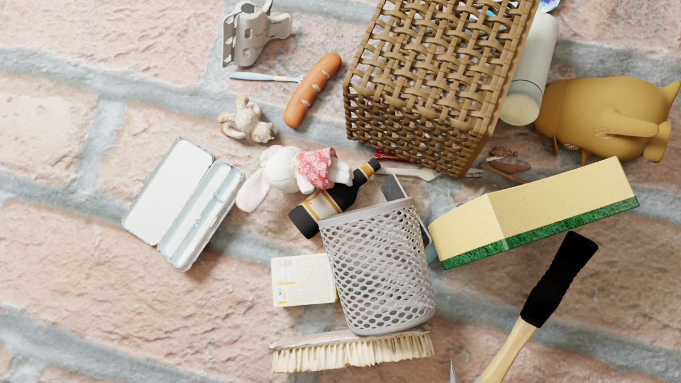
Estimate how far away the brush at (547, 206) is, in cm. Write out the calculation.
Opposite edges: (434, 242), (627, 178)
Actual size across the view ≈ 30.4 cm
Apparent size = √((627 − 434)² + (242 − 178)²) = 203 px
Focal length ≈ 490 px
Distance = focal length × actual size ÷ apparent size = 490 × 30.4 ÷ 203 = 73.4 cm
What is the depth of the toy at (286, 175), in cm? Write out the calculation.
Opposite edges: (235, 201), (352, 170)
Actual size across the view ≈ 20.5 cm
Apparent size = √((352 − 235)² + (201 − 170)²) = 121 px
Distance = focal length × actual size ÷ apparent size = 490 × 20.5 ÷ 121 = 83.0 cm
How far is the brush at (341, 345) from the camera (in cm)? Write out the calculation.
Opposite edges: (272, 356), (431, 340)
Actual size across the view ≈ 26.0 cm
Apparent size = √((431 − 272)² + (356 − 340)²) = 160 px
Distance = focal length × actual size ÷ apparent size = 490 × 26.0 ÷ 160 = 79.6 cm
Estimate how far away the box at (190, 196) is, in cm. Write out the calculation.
Opposite edges: (229, 163), (165, 259)
Actual size across the view ≈ 20.9 cm
Apparent size = √((229 − 165)² + (259 − 163)²) = 115 px
Distance = focal length × actual size ÷ apparent size = 490 × 20.9 ÷ 115 = 89.1 cm
